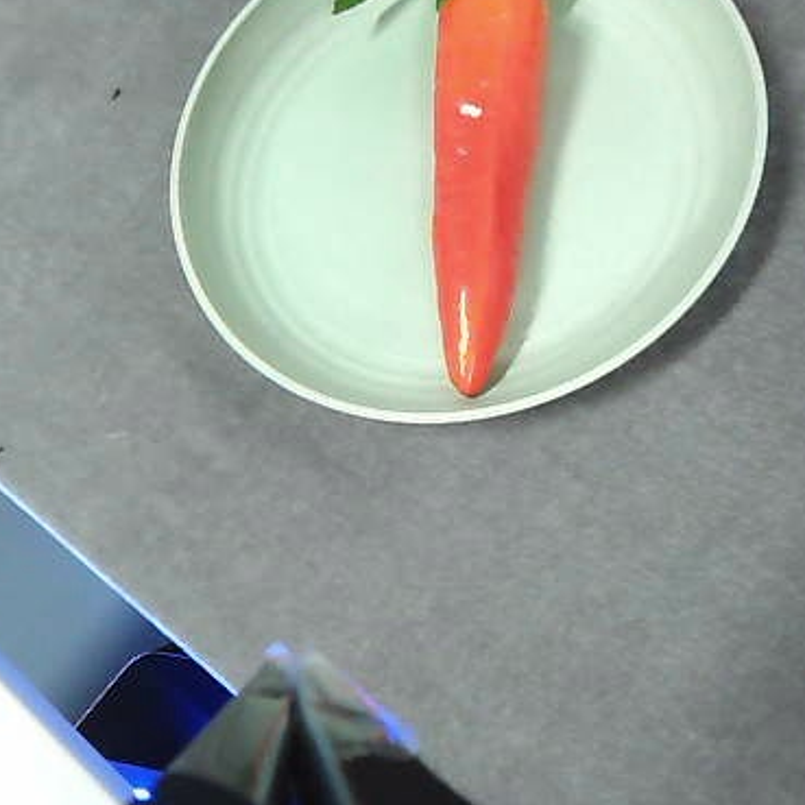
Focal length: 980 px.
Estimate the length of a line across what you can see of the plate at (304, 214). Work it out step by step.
Physical span ~ 19.6 cm
Edge pixels: (171, 197), (755, 197)
Span in the image = 755 - 171 = 584 px
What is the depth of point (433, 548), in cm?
32.7
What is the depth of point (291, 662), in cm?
12.9
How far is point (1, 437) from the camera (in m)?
0.381
